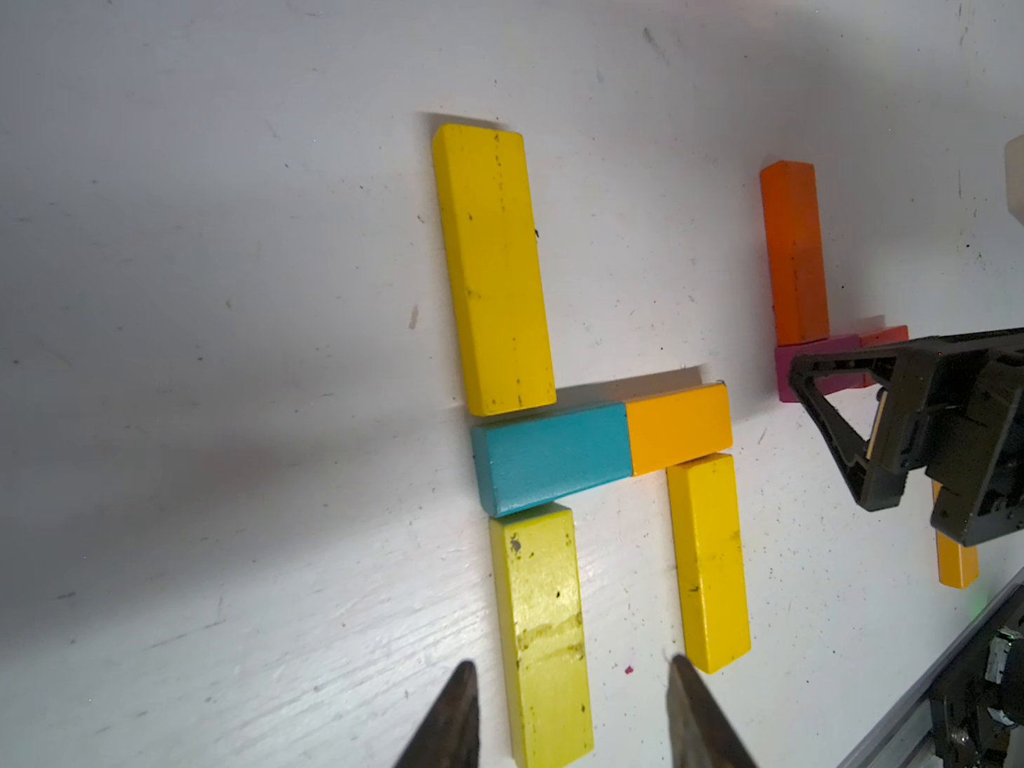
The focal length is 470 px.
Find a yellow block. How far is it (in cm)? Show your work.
Pixel: (481, 155)
Opposite edges: (449, 272), (537, 261)
Size in pixels = √((537 − 449)² + (272 − 261)²) = 89 px
Actual size ≈ 3.1 cm
Distance = focal length × actual size ÷ size in pixels = 470 × 3.1 ÷ 89 = 16.4 cm
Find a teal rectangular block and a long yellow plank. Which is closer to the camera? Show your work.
Teal rectangular block: pixel (551, 456), depth ≈ 17.1 cm
Long yellow plank: pixel (705, 497), depth ≈ 21.2 cm
Compare the depths: 17.1 < 21.2
Closer: teal rectangular block
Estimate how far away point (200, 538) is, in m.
0.131
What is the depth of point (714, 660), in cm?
21.5
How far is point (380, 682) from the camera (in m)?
0.155
